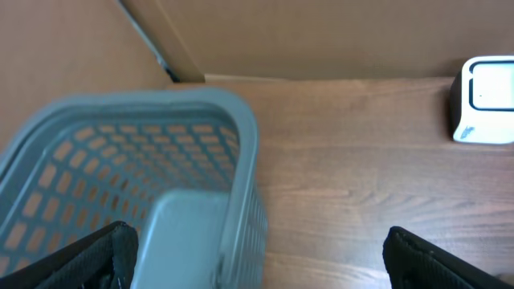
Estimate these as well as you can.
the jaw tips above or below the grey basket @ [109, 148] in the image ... below
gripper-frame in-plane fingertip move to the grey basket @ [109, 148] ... 215 mm left and 98 mm down
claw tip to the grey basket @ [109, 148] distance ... 355 mm
